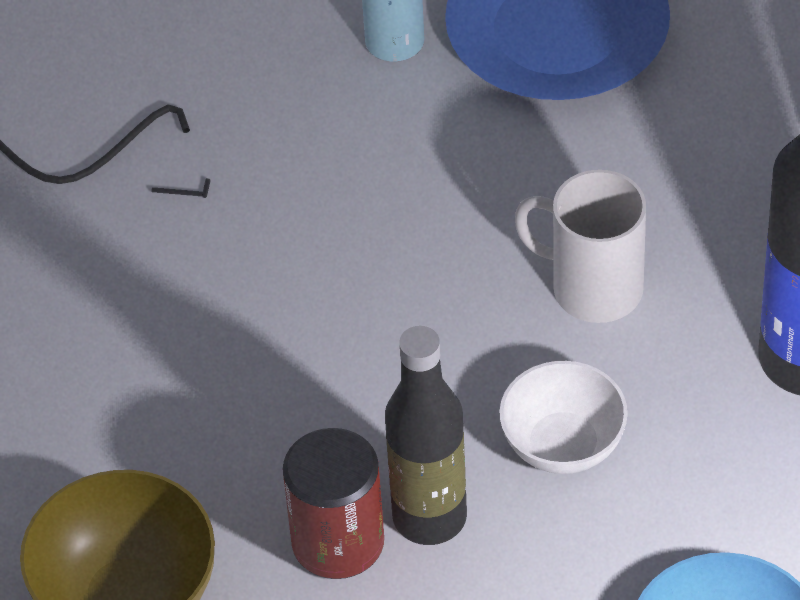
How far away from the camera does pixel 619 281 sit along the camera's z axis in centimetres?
265.7

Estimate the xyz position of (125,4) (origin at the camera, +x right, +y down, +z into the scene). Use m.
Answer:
(-0.249, -0.268, 2.937)

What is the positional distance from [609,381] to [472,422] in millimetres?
120

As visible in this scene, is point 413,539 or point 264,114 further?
point 264,114

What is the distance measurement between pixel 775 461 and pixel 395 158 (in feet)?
1.47

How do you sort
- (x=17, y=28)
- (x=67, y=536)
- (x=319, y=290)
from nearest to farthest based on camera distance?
(x=67, y=536) < (x=319, y=290) < (x=17, y=28)

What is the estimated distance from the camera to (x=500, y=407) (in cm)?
259.6

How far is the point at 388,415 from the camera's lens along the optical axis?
2.47m

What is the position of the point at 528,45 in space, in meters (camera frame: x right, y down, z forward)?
(0.114, -0.227, 2.882)

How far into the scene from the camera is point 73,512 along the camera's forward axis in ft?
8.39

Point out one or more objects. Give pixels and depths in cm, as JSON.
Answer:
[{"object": "hex key", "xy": [185, 192], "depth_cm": 279.5}, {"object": "bottle", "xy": [425, 445], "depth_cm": 246.0}]

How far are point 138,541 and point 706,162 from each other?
609 mm

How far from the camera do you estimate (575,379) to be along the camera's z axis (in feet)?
8.62

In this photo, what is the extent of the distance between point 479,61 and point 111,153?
0.33m

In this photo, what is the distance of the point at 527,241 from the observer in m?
2.70

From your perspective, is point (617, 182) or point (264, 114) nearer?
point (617, 182)

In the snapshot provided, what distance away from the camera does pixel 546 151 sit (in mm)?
2812

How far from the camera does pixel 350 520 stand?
8.164 feet
